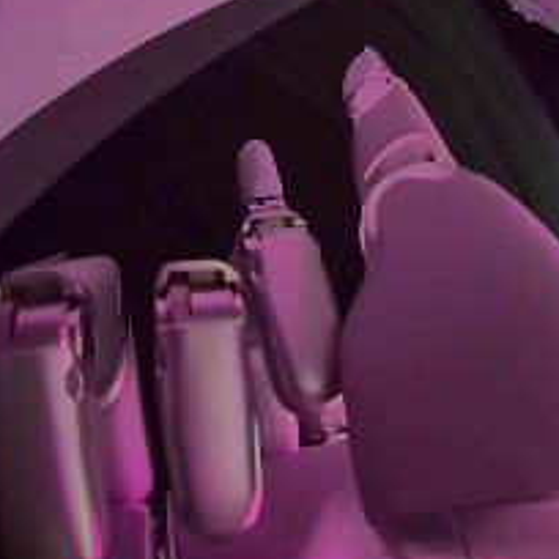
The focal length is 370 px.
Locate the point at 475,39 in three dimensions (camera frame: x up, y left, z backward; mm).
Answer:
(1162, -1153, -1799)

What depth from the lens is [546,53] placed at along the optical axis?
193.8 centimetres

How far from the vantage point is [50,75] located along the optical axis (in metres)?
0.181

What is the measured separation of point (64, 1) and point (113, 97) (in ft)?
0.403

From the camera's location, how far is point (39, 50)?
0.160 meters

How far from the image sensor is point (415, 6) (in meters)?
1.533

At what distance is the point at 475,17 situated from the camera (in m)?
1.905

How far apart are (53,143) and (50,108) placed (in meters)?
0.035

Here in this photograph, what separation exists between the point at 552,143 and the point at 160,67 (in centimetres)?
265.4

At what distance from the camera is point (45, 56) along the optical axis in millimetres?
166

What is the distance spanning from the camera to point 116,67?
24.5 cm

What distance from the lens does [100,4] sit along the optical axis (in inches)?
6.85

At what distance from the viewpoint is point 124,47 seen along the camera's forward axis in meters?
0.226

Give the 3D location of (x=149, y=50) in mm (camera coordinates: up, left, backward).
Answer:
(142, 110, -266)

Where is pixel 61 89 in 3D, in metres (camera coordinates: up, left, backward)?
(0.088, 0.138, -0.197)
